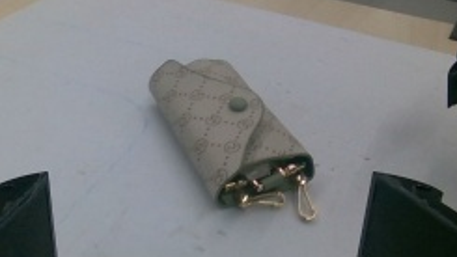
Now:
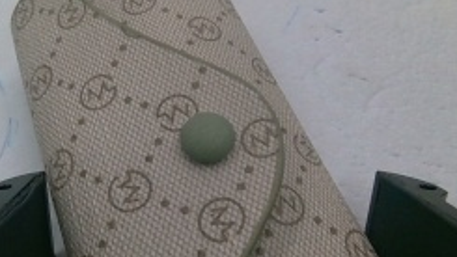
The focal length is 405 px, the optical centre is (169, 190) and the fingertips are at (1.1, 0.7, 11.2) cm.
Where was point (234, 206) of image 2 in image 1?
[249, 120]
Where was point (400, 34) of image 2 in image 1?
[316, 93]
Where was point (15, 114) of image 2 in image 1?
[148, 116]
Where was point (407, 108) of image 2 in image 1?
[319, 118]
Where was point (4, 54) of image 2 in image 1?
[140, 95]
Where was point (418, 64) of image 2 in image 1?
[324, 103]
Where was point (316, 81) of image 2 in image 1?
[279, 108]
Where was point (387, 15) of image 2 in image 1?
[310, 86]
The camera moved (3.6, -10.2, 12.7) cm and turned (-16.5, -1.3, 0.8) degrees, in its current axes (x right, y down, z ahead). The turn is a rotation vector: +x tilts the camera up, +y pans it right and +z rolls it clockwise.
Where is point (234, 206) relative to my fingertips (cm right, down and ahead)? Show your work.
In image 1: (249, 120)
Lens distortion: small
With the camera's turn undone = (249, 120) rotated by (16.5, 1.3, -0.8) degrees = (265, -12)
Shift in y = -12 − 206 = -218 px
Pixels from centre = -12 − 190 = -202 px
Depth = (focal length × move down − pixels from centre × move ahead) / shift = (405 × (-10.2) − (-202) × 12.7) / (-218) = (-4131 − (-2565.4)) / (-218) = -1565.6 / (-218) = 7.2 cm
Right of the camera = (x − centre x) × depth / focal length = (234 − 169) × 7.2 / 405 = 1.2 cm
Down from the camera = (y − centre y) × depth / focal length = (206 − 190) × 7.2 / 405 = 0.3 cm
From the fingertips = (right, down, depth) − fingertips = (1.2, 0.3, 7.2) − (1.1, 0.7, 11.2) = (0.1, -0.4, -4.0) cm
Between the fingers? maybe
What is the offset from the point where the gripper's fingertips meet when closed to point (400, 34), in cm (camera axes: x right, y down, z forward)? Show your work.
In image 1: (316, 93)
Lens distortion: small
With the camera's turn undone = (316, 93) rotated by (16.5, 1.3, -0.8) degrees = (343, -48)
Shift in y = -48 − 34 = -82 px
Pixels from centre = -48 − 190 = -238 px
Depth = (focal length × move down − pixels from centre × move ahead) / shift = (405 × (-10.2) − (-238) × 12.7) / (-82) = (-4131 − (-3022.6)) / (-82) = -1108.4 / (-82) = 13.5 cm
Right of the camera = (x − centre x) × depth / focal length = (400 − 169) × 13.5 / 405 = 7.7 cm
Down from the camera = (y − centre y) × depth / focal length = (34 − 190) × 13.5 / 405 = -5.2 cm
From the fingertips = (right, down, depth) − fingertips = (7.7, -5.2, 13.5) − (1.1, 0.7, 11.2) = (6.6, -5.9, 2.3) cm
Between the fingers? no
